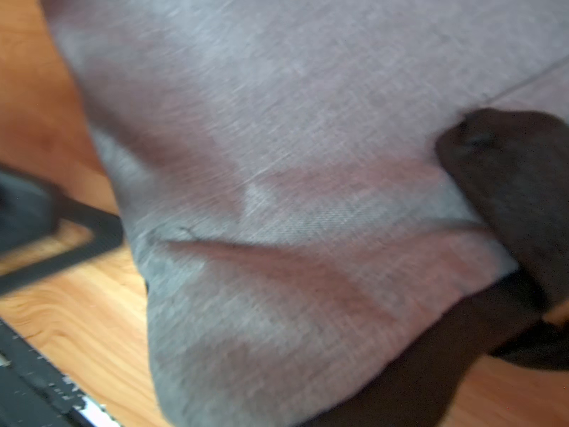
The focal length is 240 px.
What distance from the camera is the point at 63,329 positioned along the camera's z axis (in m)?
0.17

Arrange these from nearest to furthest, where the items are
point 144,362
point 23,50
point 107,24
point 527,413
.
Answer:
point 527,413 → point 144,362 → point 107,24 → point 23,50

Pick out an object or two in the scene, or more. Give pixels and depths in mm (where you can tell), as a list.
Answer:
- raised grey fabric [281,184]: 123 mm
- black handle [525,184]

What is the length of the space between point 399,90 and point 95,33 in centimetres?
22.0

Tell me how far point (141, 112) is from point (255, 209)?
0.364 ft

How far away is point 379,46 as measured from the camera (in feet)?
0.43

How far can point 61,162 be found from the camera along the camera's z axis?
18.9cm

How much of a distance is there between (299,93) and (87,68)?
168mm

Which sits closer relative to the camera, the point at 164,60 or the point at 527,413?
the point at 527,413

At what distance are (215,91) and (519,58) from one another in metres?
0.16

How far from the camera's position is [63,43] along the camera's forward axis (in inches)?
7.40

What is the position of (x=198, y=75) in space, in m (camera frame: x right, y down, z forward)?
(-0.056, -0.083, 0.154)

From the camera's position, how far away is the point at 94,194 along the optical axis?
17.8 centimetres

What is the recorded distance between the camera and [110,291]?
6.64 inches

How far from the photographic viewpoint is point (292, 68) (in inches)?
5.52

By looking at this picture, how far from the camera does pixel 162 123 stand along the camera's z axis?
15.6 cm

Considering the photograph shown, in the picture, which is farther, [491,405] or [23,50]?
[23,50]

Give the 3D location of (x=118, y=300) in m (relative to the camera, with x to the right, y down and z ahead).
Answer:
(-0.115, 0.056, 0.167)
